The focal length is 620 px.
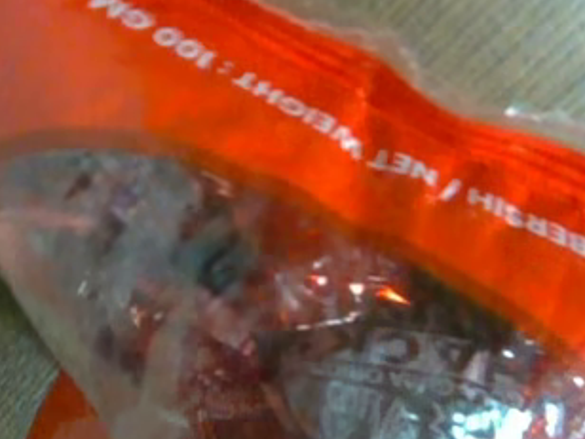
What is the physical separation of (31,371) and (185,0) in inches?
3.43

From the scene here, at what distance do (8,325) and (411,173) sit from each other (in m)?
0.088

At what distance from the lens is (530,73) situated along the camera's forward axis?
0.107m

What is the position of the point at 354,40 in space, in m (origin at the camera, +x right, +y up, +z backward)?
(0.010, 0.029, -0.101)

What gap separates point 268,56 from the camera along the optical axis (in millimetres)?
97

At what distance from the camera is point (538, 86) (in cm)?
10.8

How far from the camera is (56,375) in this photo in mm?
132

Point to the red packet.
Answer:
(413, 248)

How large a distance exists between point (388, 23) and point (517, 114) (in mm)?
27

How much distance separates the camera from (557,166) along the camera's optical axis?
0.357 ft

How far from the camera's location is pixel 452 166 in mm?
104

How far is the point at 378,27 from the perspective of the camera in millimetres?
102

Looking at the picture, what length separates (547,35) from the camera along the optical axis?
10.4 centimetres

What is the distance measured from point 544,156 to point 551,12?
0.023m

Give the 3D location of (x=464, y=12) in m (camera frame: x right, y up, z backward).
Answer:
(0.027, 0.033, -0.102)
